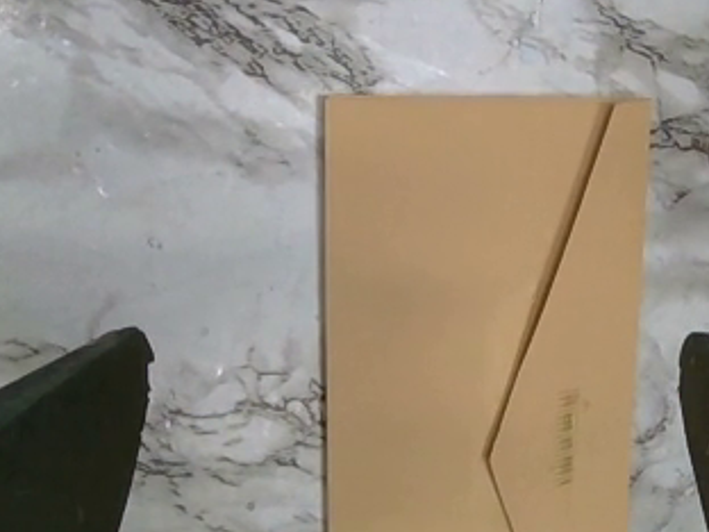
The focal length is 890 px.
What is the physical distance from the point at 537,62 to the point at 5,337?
6.47 inches

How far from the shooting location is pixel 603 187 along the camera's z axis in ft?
0.92

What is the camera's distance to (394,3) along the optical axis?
244 mm

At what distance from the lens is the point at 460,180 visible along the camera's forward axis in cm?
26.0

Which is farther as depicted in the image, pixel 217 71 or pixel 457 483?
pixel 457 483

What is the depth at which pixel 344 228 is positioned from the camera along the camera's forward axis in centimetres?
24.9

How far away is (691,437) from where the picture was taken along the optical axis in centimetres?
13.9

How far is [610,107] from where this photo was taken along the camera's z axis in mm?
277

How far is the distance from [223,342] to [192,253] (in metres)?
0.03

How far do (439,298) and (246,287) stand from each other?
58 mm

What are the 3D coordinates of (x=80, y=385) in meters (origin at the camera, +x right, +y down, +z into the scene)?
(-0.037, 0.016, 0.128)

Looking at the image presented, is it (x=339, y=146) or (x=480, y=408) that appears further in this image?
(x=480, y=408)

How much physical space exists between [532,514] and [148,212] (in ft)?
0.52

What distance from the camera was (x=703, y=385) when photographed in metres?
0.13

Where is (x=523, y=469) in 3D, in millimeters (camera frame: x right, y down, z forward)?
(55, 66, 288)

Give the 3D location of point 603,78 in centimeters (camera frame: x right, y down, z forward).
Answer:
(7.9, -6.0, 27.5)

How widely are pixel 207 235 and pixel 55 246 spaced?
0.04 metres

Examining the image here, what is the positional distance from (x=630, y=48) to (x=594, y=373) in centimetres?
10.7

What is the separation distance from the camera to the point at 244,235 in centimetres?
24.1

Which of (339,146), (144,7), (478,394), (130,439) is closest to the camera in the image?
(130,439)

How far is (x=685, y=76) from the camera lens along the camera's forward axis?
0.942ft

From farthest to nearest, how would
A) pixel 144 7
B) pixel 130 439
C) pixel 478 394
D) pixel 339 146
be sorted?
1. pixel 478 394
2. pixel 339 146
3. pixel 144 7
4. pixel 130 439

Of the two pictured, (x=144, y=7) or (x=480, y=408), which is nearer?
(x=144, y=7)
